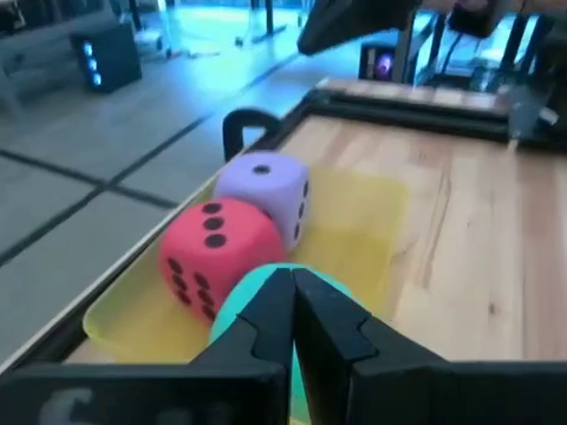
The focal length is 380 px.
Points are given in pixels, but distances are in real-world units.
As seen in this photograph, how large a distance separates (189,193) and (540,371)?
2.065 m

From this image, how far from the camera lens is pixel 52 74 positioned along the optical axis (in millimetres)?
3439

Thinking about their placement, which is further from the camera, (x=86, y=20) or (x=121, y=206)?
(x=86, y=20)

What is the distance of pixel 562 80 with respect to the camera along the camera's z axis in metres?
0.506

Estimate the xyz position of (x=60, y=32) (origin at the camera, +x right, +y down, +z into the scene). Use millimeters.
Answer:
(-1824, -1477, 3016)

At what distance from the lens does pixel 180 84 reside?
3404mm

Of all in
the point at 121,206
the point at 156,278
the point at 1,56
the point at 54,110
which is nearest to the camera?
the point at 156,278

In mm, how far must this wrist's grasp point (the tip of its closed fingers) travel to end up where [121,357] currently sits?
185

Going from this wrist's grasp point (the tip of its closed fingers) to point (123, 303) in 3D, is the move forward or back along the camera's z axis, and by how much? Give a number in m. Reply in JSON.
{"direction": "forward", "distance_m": 0.181}

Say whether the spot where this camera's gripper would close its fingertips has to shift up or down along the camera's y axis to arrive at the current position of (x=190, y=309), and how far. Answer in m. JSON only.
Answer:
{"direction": "down", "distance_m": 0.064}

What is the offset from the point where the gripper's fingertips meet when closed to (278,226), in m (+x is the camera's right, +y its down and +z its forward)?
(-0.009, -0.008, 0.241)

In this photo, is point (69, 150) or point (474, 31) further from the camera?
point (69, 150)

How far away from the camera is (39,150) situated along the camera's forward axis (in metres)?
2.487

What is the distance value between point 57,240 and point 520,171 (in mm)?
1848

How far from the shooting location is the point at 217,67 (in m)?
3.713

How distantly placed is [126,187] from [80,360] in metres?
1.944

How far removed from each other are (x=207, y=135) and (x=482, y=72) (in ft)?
6.265

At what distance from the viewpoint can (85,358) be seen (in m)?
0.300

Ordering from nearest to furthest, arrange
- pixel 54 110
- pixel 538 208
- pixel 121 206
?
pixel 538 208 → pixel 121 206 → pixel 54 110

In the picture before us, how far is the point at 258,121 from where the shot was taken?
1.912ft

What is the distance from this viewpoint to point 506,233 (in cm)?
41.2

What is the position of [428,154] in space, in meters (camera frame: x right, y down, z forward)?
(0.202, -0.082, 0.549)

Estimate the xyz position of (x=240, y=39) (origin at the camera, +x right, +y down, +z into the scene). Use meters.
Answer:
(-0.489, -1.939, 4.277)

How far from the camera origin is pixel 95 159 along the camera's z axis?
2355 millimetres

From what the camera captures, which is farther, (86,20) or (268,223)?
(86,20)

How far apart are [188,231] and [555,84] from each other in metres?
0.513

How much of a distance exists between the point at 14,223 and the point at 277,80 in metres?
2.302
